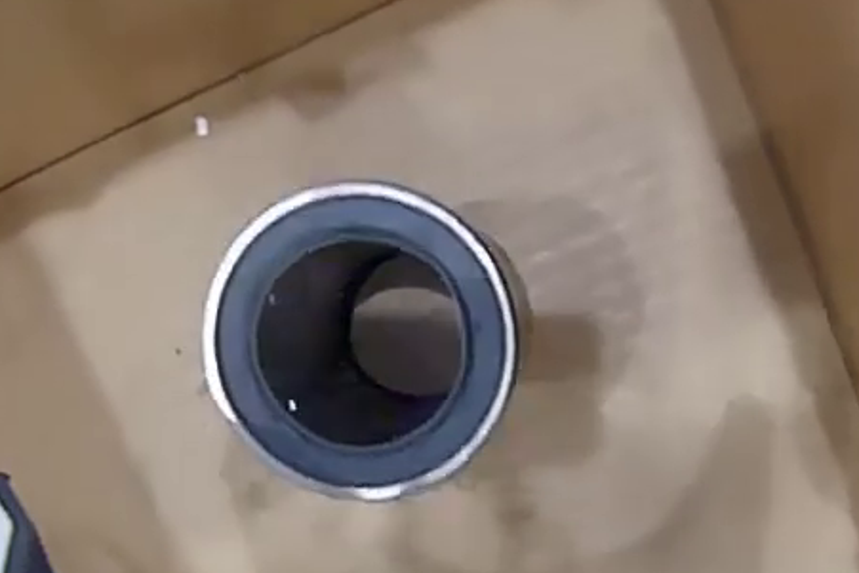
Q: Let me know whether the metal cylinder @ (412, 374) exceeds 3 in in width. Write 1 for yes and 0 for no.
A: 0
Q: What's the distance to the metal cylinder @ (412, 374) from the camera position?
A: about 0.22 m
